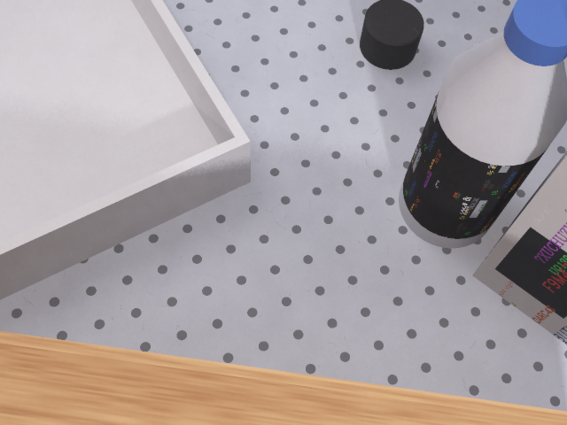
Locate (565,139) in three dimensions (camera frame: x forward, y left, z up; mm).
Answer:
(481, -191, 50)

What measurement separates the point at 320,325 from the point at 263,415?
0.181 metres

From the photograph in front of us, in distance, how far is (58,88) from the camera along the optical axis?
0.479m

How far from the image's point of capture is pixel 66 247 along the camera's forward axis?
1.338ft

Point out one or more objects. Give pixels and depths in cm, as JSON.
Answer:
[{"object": "bottle", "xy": [491, 124], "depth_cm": 32.8}, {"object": "cylinder", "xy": [391, 34], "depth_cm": 47.7}]

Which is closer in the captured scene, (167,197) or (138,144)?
(167,197)

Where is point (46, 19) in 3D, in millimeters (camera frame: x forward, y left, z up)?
(502, 162, 132)

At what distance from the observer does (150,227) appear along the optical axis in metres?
0.439

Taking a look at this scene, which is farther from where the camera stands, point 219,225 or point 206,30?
point 206,30

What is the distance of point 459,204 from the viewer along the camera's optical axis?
0.391 m

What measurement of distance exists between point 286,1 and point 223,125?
5.68 inches

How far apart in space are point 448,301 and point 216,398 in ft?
0.729

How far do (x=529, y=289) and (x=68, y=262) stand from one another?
264 millimetres

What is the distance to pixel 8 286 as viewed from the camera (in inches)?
16.18

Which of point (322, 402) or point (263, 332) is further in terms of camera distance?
point (263, 332)

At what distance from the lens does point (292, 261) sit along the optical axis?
436 mm

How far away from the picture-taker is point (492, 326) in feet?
1.387

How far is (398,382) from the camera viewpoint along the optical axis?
0.407 meters
